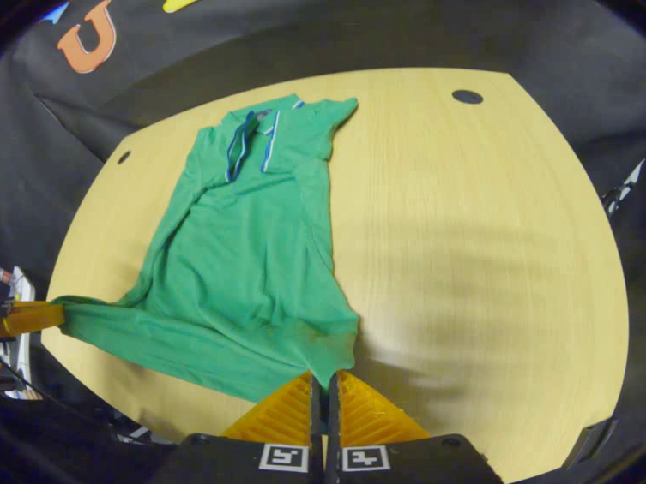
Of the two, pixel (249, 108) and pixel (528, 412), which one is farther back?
pixel (249, 108)
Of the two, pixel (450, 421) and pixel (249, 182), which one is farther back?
pixel (249, 182)
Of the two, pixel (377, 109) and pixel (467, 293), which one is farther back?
pixel (377, 109)
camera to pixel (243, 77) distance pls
494 mm
